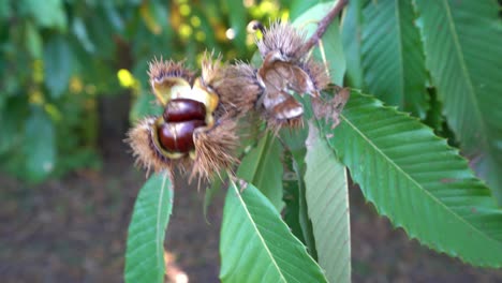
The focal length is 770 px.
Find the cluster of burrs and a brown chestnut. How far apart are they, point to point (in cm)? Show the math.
Cluster of burrs: at (224, 103), depth ≈ 43.2 cm
Brown chestnut: at (178, 135), depth ≈ 43.0 cm
Gap in the image plane ≈ 3.2 cm
Depth gap = 43.2 - 43.0 = 0.2 cm
Distance = √(gap in the image plane² + depth gap²) = √(3.2² + 0.2²) = 3.2 cm
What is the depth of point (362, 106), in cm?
43.6
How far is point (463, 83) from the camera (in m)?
0.49
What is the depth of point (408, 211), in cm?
41.5
